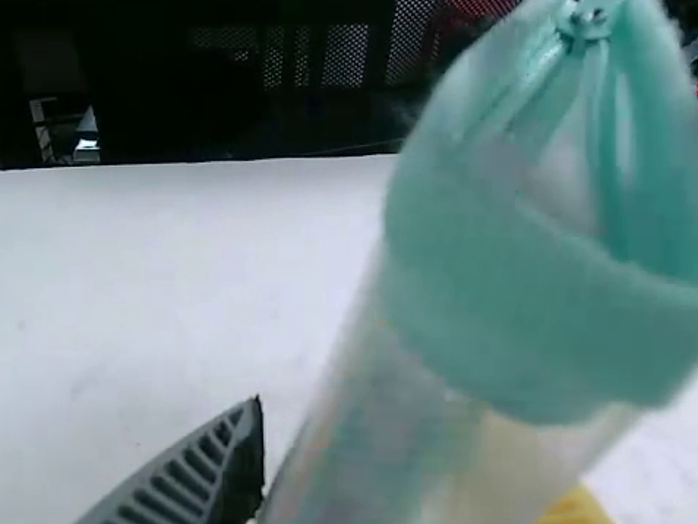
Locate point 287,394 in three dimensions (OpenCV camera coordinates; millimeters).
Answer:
(-29, 63, 309)

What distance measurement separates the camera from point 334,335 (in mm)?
344

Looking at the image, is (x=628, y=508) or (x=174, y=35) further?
(x=174, y=35)

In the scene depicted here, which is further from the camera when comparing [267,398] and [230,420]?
[267,398]

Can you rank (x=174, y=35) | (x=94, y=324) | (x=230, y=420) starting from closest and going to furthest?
(x=230, y=420)
(x=94, y=324)
(x=174, y=35)

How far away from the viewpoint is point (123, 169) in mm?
452

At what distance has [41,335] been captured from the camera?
12.71 inches

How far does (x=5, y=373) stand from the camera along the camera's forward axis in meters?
0.302

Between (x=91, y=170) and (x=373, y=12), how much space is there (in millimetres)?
279

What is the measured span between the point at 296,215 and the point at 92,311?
146 millimetres

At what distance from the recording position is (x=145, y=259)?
0.379 meters

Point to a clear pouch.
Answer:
[451, 432]

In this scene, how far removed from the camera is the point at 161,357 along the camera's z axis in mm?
320

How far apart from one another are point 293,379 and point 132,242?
14.4 centimetres

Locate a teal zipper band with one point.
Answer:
[568, 270]

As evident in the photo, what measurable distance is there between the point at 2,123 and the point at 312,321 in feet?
4.221

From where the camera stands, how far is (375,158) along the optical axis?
50.2 centimetres

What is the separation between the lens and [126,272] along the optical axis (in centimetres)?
36.8

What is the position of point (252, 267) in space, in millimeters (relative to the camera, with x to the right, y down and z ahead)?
(-57, 3, 384)
